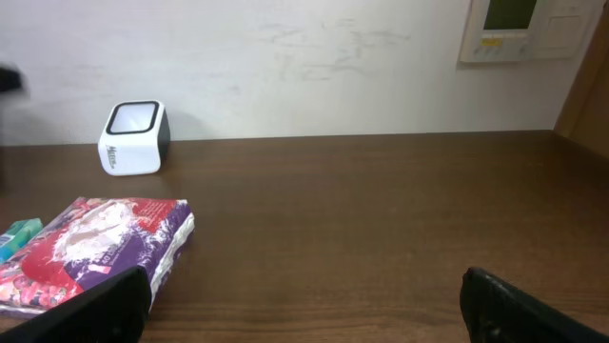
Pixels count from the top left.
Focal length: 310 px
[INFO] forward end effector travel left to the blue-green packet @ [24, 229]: 17.7 centimetres
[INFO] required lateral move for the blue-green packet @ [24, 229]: Left
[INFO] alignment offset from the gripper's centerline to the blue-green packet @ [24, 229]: 27.6 centimetres left; 10.7 centimetres down
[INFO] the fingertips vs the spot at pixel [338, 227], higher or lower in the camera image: Lower
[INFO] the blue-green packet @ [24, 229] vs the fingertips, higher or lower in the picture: Higher
